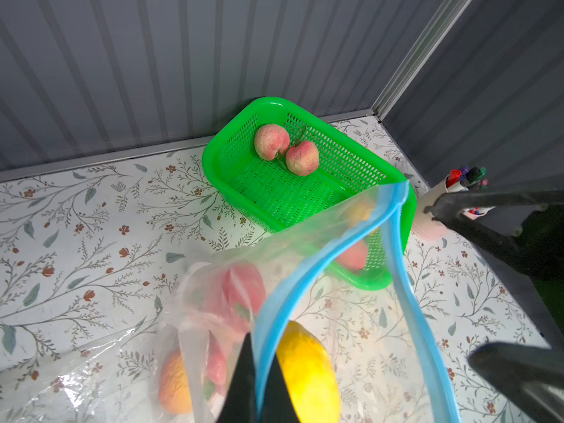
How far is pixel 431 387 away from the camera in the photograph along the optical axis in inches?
3.68

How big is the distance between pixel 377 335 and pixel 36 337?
0.523 m

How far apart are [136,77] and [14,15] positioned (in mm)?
141

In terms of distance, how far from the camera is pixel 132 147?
1.531 ft

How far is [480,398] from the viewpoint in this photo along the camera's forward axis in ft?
1.452

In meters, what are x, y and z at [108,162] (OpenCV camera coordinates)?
(-0.345, -0.091, 0.438)

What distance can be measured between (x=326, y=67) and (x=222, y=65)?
25.5 centimetres

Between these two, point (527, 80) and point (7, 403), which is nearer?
point (7, 403)

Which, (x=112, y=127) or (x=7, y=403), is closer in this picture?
(x=7, y=403)

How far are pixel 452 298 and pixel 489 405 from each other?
6.55 inches

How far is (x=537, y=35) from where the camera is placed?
19.33 inches

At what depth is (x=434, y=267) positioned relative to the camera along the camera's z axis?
0.546 m

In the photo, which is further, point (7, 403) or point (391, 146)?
point (391, 146)

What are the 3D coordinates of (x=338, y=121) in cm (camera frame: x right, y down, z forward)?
(15.4, -23.8, 69.0)

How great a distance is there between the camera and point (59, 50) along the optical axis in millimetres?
296

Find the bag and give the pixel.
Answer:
(306, 249)

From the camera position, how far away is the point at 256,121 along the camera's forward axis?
495mm

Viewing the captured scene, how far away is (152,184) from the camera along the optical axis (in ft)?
1.455
